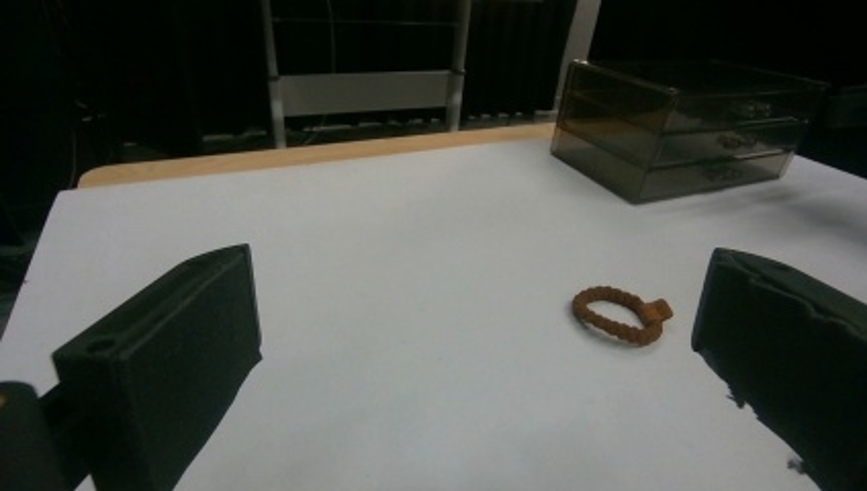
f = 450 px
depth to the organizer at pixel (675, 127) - 0.384 m
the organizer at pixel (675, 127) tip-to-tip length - 0.262 m
